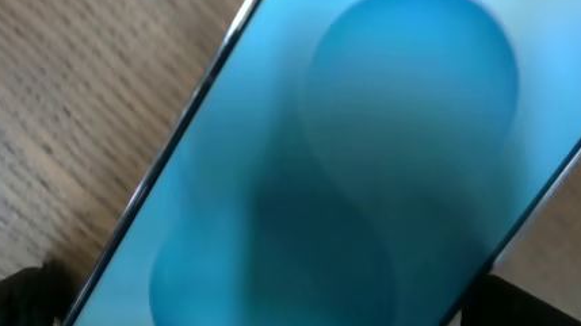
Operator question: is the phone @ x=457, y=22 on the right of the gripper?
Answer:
Yes
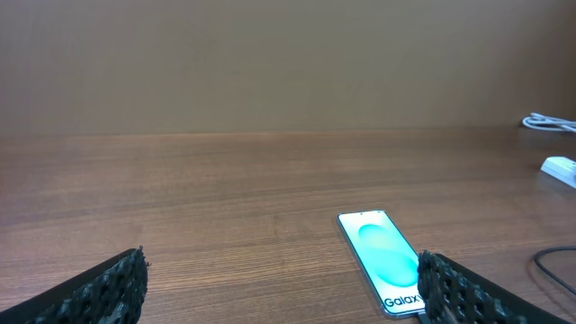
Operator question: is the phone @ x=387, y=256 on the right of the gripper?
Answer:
Yes
